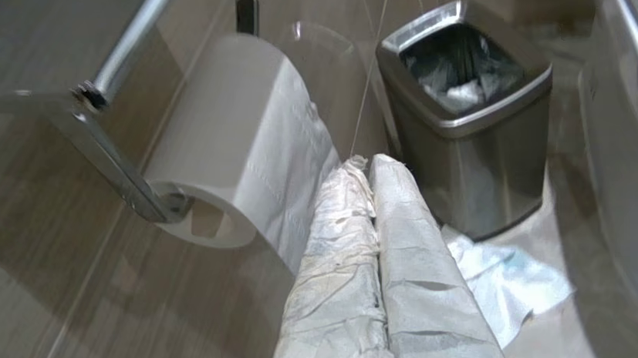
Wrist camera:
The photo places the waste bin at [466, 113] at a depth of 646 mm.
The photo places the spot at [311, 147] at a depth of 304 mm.
The photo places the spot at [568, 28] at a depth of 1102 mm.
The photo places the spot at [461, 96] at a depth of 850 mm.
The photo places the spot at [241, 356] at a depth of 415 mm.
The photo places the spot at [484, 189] at a depth of 738 mm.
